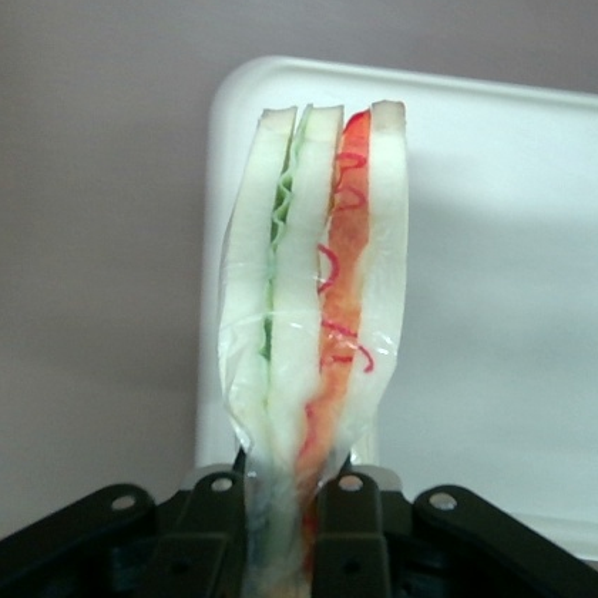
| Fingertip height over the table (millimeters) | 148 |
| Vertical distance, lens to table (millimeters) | 291 |
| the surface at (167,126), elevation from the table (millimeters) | 0 |
